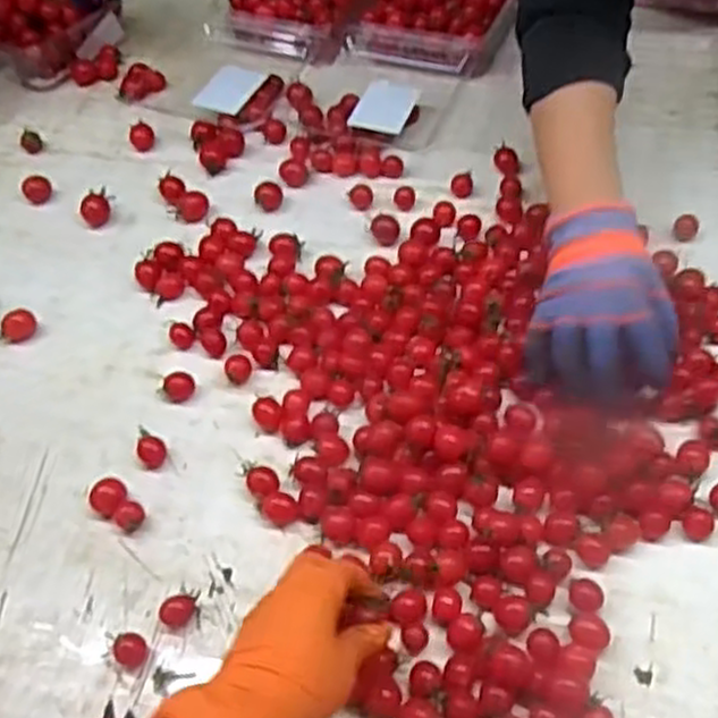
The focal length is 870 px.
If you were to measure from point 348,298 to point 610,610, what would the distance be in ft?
1.145

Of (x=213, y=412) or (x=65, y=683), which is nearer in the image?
(x=65, y=683)

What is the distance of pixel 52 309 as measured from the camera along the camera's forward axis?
0.819 meters

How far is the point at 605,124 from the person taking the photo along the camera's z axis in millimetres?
722

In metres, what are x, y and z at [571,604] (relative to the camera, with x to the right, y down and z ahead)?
(0.145, 0.167, 0.585)

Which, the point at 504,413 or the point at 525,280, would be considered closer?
the point at 504,413

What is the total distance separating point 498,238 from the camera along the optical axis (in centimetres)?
81.2

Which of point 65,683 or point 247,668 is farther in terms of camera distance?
point 65,683

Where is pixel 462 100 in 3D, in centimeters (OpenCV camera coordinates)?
(11.3, -28.2, 95.9)

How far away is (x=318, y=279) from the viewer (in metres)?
0.798

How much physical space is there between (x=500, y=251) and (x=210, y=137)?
1.132ft

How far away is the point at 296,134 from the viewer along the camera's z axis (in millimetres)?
935

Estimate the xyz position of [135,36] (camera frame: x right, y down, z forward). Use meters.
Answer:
(-0.272, -0.393, 1.095)

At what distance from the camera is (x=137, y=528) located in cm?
67.3

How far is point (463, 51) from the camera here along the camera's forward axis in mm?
955

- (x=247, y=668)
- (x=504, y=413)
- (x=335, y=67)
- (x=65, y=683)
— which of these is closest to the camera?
(x=247, y=668)

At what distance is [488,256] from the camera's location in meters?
0.798

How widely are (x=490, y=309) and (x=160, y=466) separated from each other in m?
0.307

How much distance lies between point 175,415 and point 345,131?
37.4 cm

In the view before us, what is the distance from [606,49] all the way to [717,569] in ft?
1.479

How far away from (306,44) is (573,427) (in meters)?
0.570

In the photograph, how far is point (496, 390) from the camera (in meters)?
0.705

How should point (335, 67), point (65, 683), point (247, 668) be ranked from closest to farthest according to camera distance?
point (247, 668)
point (65, 683)
point (335, 67)
